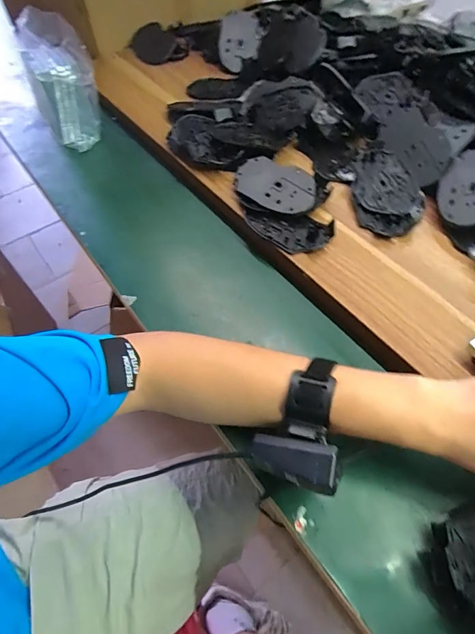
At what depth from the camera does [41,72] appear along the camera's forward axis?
0.54 meters

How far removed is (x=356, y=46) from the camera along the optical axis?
2.083 ft

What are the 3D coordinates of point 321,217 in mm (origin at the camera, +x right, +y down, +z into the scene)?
(104, -124, 482)

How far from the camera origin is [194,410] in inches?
13.55

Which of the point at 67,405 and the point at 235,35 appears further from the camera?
the point at 235,35

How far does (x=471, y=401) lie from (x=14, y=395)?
319 millimetres

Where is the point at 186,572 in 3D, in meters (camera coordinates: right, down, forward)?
(-0.062, 0.311, 0.470)

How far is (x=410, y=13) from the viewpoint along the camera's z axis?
2.812ft

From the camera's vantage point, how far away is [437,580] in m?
0.29

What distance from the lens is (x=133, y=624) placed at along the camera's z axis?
1.369 feet

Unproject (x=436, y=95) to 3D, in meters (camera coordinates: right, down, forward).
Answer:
(0.324, -0.361, 0.628)

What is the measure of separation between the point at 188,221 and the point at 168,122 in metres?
0.17

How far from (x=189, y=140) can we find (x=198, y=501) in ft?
1.58

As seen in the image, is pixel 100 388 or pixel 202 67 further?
pixel 202 67

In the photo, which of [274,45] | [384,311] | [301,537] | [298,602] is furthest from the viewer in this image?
[298,602]

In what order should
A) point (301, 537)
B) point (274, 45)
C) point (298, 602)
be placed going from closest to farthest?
point (301, 537)
point (274, 45)
point (298, 602)

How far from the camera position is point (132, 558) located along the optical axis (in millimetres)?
432

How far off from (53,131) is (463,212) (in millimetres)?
626

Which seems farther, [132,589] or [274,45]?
[274,45]

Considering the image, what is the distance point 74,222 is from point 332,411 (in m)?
0.44

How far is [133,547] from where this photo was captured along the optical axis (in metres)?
0.44

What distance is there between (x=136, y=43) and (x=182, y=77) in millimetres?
154

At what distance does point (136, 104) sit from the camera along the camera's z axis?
0.61m
